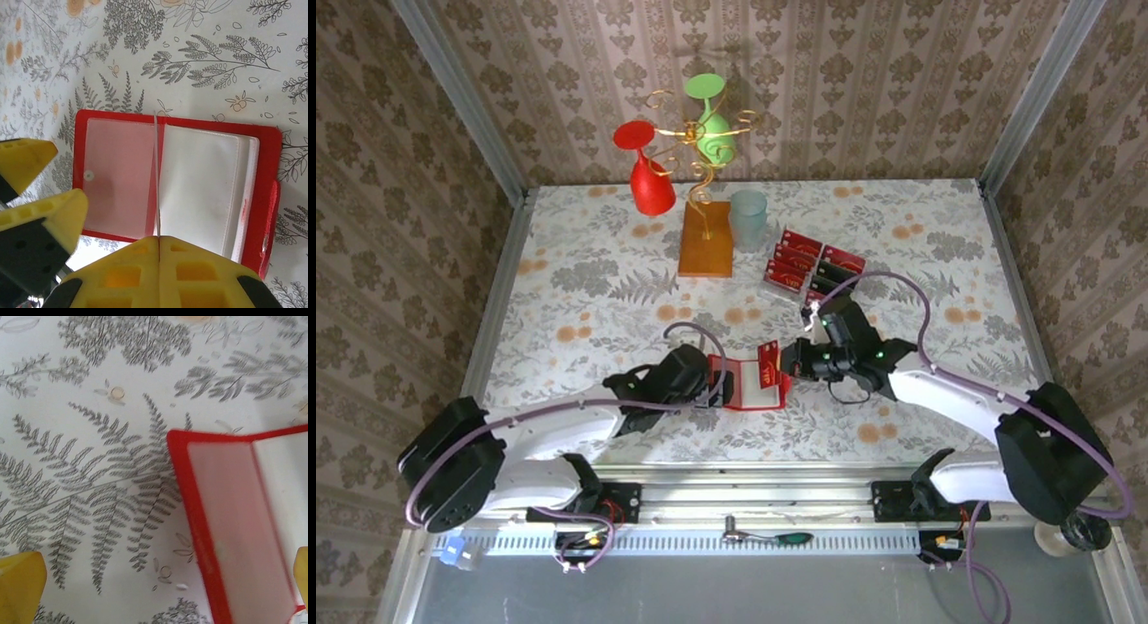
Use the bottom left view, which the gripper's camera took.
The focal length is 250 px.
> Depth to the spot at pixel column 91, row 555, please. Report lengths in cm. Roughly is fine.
about 13 cm
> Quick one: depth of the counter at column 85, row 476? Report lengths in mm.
about 137 mm
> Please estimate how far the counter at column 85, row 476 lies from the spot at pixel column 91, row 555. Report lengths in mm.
about 41 mm
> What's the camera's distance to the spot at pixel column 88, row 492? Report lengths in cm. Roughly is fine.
about 14 cm
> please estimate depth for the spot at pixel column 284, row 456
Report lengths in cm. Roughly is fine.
about 16 cm
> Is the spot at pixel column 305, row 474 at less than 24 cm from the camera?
yes
